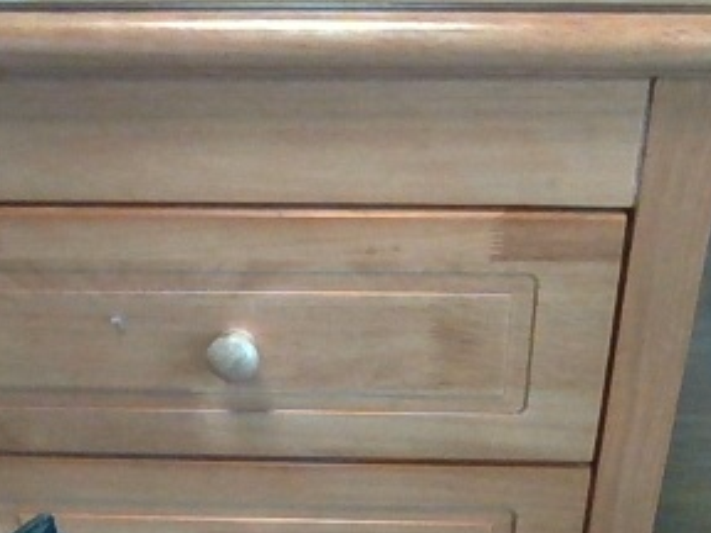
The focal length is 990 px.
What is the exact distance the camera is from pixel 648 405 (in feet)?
1.655

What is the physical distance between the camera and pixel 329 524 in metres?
0.554

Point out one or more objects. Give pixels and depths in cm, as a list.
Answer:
- drawer [233,331]: 48.5 cm

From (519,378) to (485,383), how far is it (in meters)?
0.018

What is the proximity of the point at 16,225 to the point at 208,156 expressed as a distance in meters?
0.100

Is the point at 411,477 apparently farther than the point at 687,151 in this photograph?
Yes

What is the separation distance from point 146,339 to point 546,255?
0.201m

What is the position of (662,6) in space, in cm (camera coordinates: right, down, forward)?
(12.6, -10.6, 40.5)

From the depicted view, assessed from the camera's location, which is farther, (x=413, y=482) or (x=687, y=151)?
(x=413, y=482)

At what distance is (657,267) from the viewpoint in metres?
0.464

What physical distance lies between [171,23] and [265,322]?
0.151 metres

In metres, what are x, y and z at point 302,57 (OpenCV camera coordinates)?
(-0.022, -0.085, 0.408)

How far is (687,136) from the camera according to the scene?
43.1 centimetres

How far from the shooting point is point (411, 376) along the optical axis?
498mm

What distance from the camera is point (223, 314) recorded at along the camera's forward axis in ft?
1.583

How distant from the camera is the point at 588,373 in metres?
0.493

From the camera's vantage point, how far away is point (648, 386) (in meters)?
0.498
